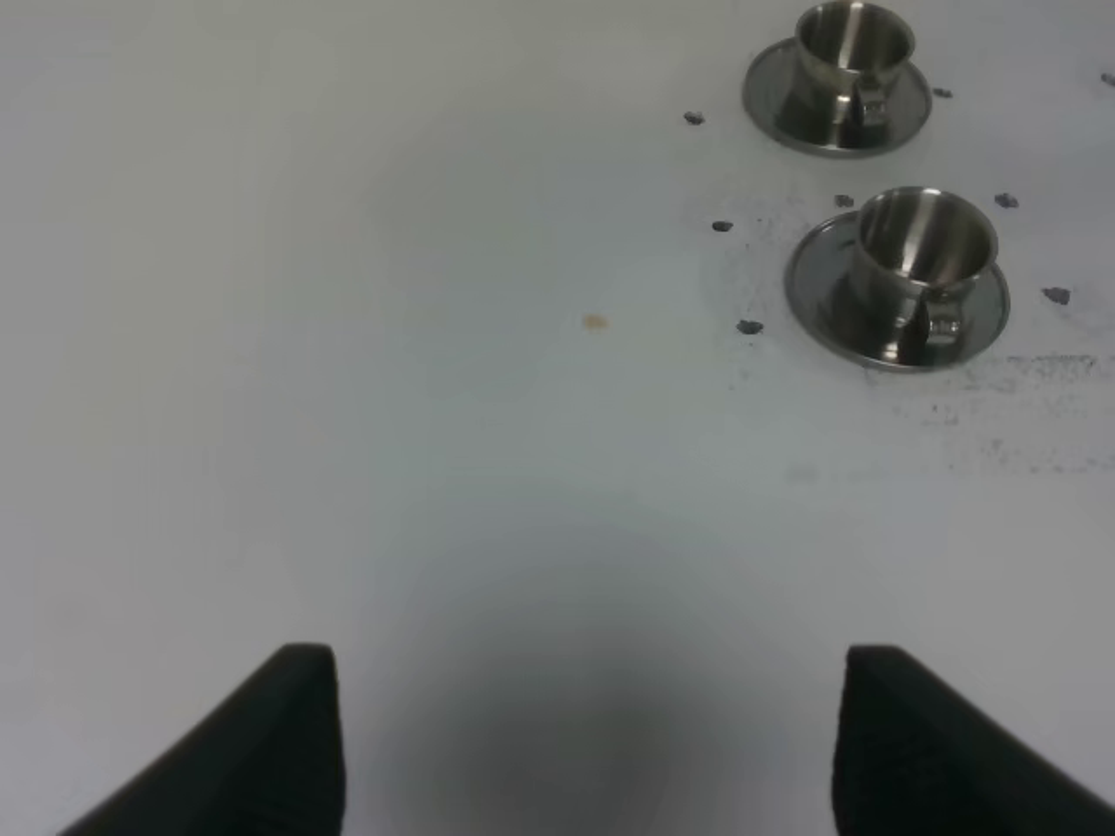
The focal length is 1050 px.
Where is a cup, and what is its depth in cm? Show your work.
Location: (927, 242)
Edge pixels: (885, 325), (947, 192)
Size in the image = sqrt((947 - 885)^2 + (325 - 192)^2) = 147 px
Physical size ≈ 6.3 cm
Distance = focal length * physical size / size in the image = 1050 * 6.3 / 147 = 45.0 cm
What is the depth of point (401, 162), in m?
0.525
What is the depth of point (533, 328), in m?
0.467
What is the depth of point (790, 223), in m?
0.504
